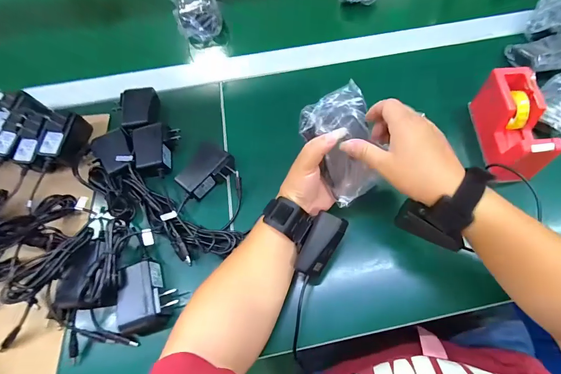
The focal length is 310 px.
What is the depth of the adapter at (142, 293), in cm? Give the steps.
Opposite edges: (144, 260), (143, 334)
Actual span ≈ 8.3 cm
Span in the image = √((144 - 143)² + (334 - 260)²) = 74 px
Distance = focal length · actual span / span in the image = 310 · 8.3 / 74 = 34.8 cm
